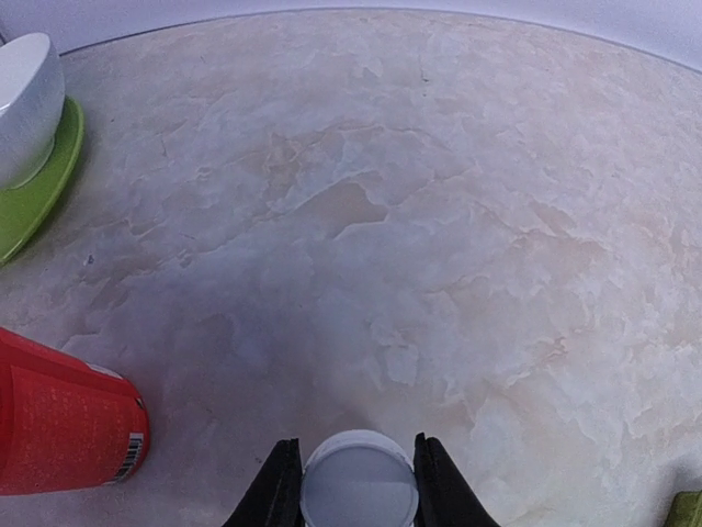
ok so pixel (420, 23) and pixel (116, 199), which one is further away from the camera in this shot
Options: pixel (420, 23) | pixel (116, 199)

pixel (420, 23)

ok so pixel (46, 391) and pixel (565, 390), which one is further away from the camera in this shot
Options: pixel (565, 390) | pixel (46, 391)

pixel (565, 390)

ok so pixel (318, 499) and pixel (165, 210), which one is further away from the camera in this shot
Options: pixel (318, 499) | pixel (165, 210)

pixel (165, 210)

i need the depth for pixel (648, 464)
Options: 211 mm | 133 mm | 84 mm

133 mm

